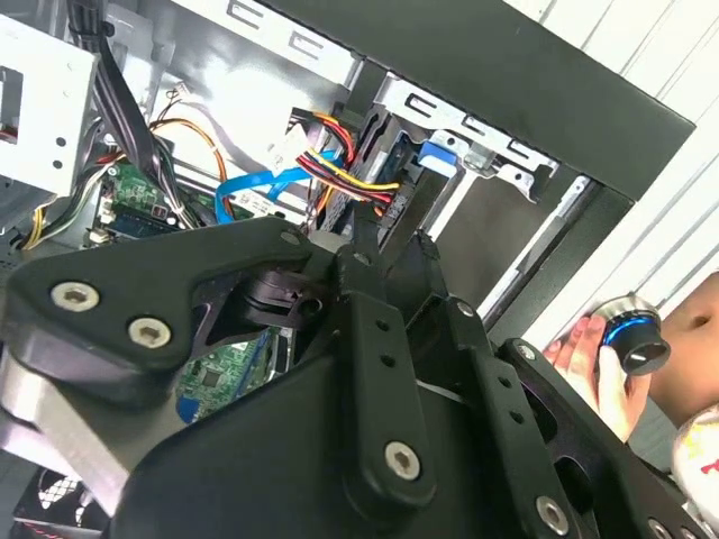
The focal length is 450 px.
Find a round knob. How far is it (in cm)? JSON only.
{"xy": [633, 334], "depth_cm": 41.5}
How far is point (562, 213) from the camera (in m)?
0.197
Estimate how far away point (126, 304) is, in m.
0.069
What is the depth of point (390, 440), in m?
0.064
